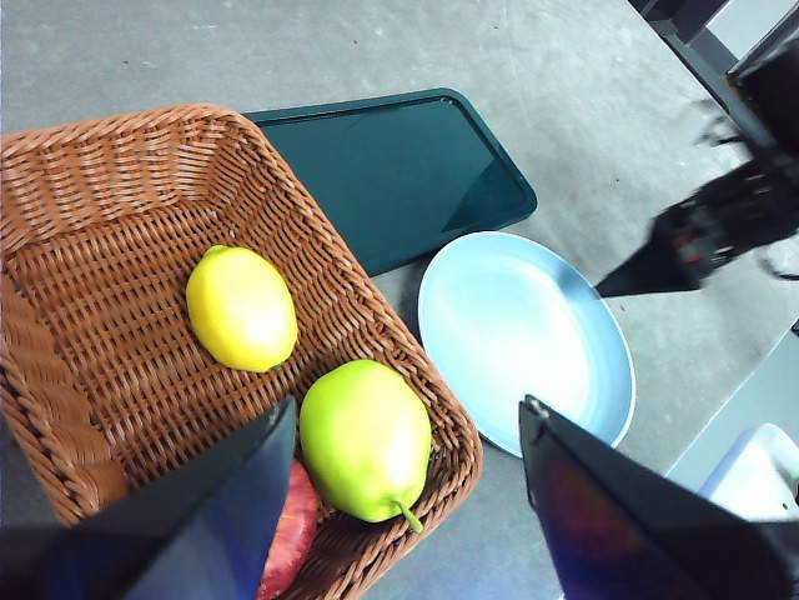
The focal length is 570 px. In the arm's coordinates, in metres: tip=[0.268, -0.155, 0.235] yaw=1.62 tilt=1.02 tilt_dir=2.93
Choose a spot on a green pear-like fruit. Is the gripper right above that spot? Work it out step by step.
Green pear-like fruit: pixel (365, 438)
Going straight down, the gripper lands at: (250, 572)
Offset right in the image ≈ 0.033 m
Offset up in the image ≈ 0.049 m
Image right, in the arm's axes = (cos(yaw), sin(yaw)) = (cos(1.62), sin(1.62)) = (-0.049, 0.999)
Image up, in the arm's axes = (-sin(yaw), cos(yaw)) = (-0.999, -0.049)
Move = offset right · image right + offset up · image up = 0.033 · (-0.049, 0.999) + 0.049 · (-0.999, -0.049) = (-0.051, 0.031) m
Goal = tip + move = (0.268, -0.155) + (-0.051, 0.031) = (0.217, -0.124) m
Distance to move = √((-0.051)² + 0.031²) = 0.060 m
Lined up (within 0.02 m)? 0.060 ≥ 0.02, so no
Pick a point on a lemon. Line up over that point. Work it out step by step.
Lemon: pixel (240, 306)
Going straight down, the gripper lands at: (250, 572)
Offset right in the image ≈ -0.035 m
Offset up in the image ≈ 0.117 m
Image right, in the arm's axes = (cos(yaw), sin(yaw)) = (cos(1.62), sin(1.62)) = (-0.049, 0.999)
Image up, in the arm's axes = (-sin(yaw), cos(yaw)) = (-0.999, -0.049)
Move = offset right · image right + offset up · image up = -0.035 · (-0.049, 0.999) + 0.117 · (-0.999, -0.049) = (-0.115, -0.041) m
Goal = tip + move = (0.268, -0.155) + (-0.115, -0.041) = (0.153, -0.196) m
Distance to move = √((-0.115)² + (-0.041)²) = 0.122 m
Already lined up (within 0.02 m)? 0.122 ≥ 0.02, so no
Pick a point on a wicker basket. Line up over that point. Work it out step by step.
Wicker basket: pixel (101, 188)
Going straight down, the gripper lands at: (250, 572)
Offset right in the image ≈ -0.125 m
Offset up in the image ≈ 0.198 m
Image right, in the arm's axes = (cos(yaw), sin(yaw)) = (cos(1.62), sin(1.62)) = (-0.049, 0.999)
Image up, in the arm's axes = (-sin(yaw), cos(yaw)) = (-0.999, -0.049)
Move = offset right · image right + offset up · image up = -0.125 · (-0.049, 0.999) + 0.198 · (-0.999, -0.049) = (-0.192, -0.135) m
Goal = tip + move = (0.268, -0.155) + (-0.192, -0.135) = (0.076, -0.290) m
Distance to move = √((-0.192)² + (-0.135)²) = 0.235 m
Already lined up (within 0.02 m)? 0.235 ≥ 0.02, so no
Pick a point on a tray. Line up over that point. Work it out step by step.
Tray: pixel (388, 169)
Going straight down, the gripper lands at: (250, 572)
Offset right in the image ≈ 0.066 m
Offset up in the image ≈ 0.319 m
Image right, in the arm's axes = (cos(yaw), sin(yaw)) = (cos(1.62), sin(1.62)) = (-0.049, 0.999)
Image up, in the arm's axes = (-sin(yaw), cos(yaw)) = (-0.999, -0.049)
Move = offset right · image right + offset up · image up = 0.066 · (-0.049, 0.999) + 0.319 · (-0.999, -0.049) = (-0.322, 0.050) m
Goal = tip + move = (0.268, -0.155) + (-0.322, 0.050) = (-0.054, -0.105) m
Distance to move = √((-0.322)² + 0.050²) = 0.326 m
Already lined up (within 0.02 m)? 0.326 ≥ 0.02, so no
